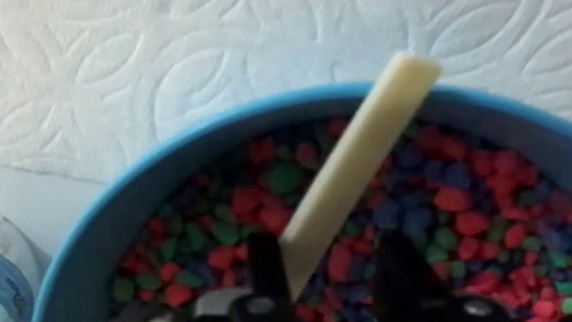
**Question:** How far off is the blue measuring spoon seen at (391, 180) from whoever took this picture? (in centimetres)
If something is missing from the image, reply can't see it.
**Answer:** can't see it

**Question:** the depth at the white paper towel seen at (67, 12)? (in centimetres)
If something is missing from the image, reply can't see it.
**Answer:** About 19.8 cm.

